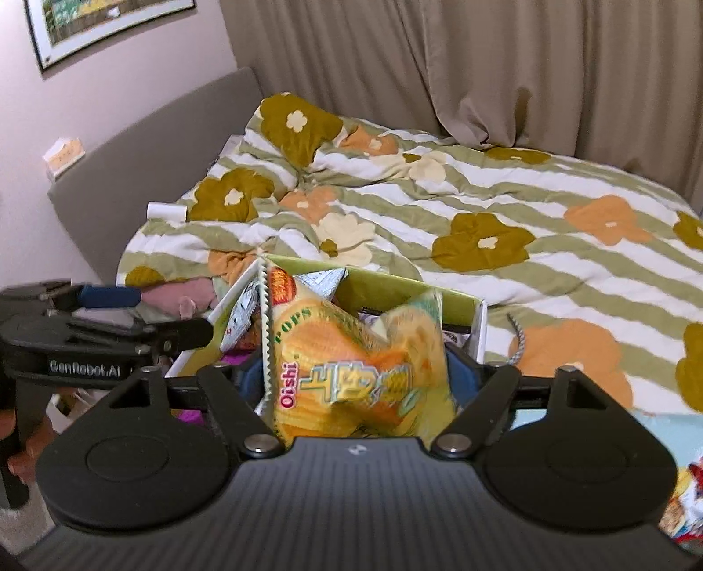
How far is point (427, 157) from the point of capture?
104.5 centimetres

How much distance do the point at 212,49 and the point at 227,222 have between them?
1040 millimetres

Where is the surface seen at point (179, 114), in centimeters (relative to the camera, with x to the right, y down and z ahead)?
(-71.7, -66.6, 107.4)

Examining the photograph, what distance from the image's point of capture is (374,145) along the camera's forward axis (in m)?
1.12

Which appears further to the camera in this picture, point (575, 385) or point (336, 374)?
point (336, 374)

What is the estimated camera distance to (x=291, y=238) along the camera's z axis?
83.7 centimetres

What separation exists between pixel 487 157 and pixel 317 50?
0.90 m

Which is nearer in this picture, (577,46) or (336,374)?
(336,374)

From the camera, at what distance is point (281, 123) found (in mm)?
1058

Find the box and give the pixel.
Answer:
(476, 314)

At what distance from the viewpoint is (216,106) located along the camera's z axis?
47.67 inches

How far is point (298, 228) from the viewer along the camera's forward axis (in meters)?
0.88

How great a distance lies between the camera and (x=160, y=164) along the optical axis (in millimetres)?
1039

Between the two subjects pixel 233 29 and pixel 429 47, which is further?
pixel 233 29

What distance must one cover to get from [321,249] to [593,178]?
90.8 centimetres

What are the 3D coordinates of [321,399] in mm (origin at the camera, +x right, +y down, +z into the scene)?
(-11, 38, 97)

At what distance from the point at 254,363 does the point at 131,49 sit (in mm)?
1498

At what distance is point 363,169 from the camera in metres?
1.03
